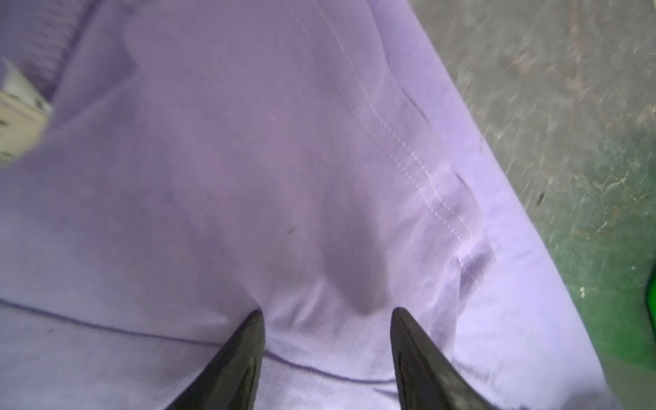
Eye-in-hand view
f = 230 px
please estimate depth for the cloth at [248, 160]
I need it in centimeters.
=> 8.8 centimeters.
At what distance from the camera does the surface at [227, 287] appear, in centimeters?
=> 9.1 centimeters.
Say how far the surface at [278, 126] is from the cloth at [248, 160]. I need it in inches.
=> 0.7 inches.
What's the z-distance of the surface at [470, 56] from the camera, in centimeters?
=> 12.1 centimeters.
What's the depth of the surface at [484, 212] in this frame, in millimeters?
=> 141 millimeters.
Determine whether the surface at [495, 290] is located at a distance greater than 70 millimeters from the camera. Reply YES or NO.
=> YES.
